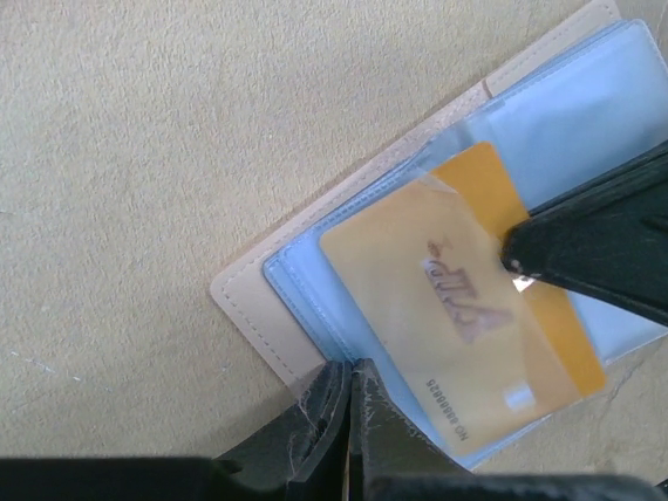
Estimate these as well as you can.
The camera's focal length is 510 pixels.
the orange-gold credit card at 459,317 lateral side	Right
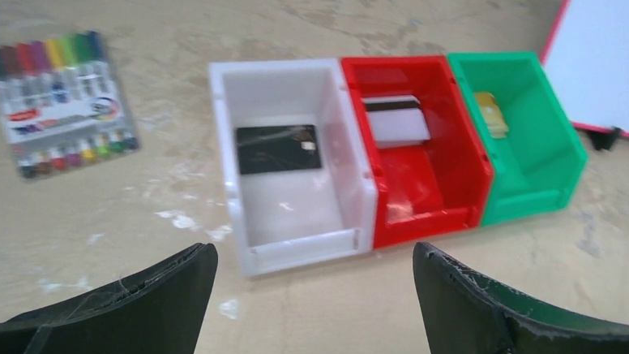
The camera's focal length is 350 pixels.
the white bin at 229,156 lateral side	Left
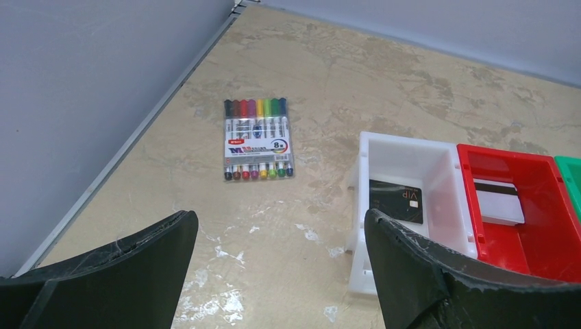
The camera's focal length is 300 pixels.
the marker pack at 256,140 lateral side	Left
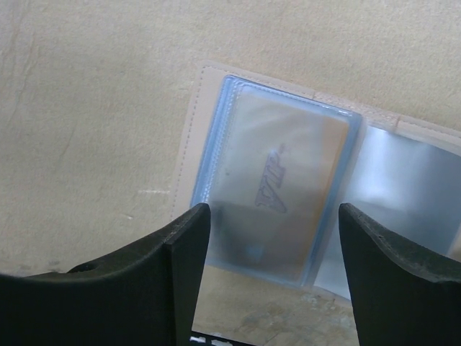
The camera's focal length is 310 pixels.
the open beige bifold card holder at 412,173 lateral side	Right
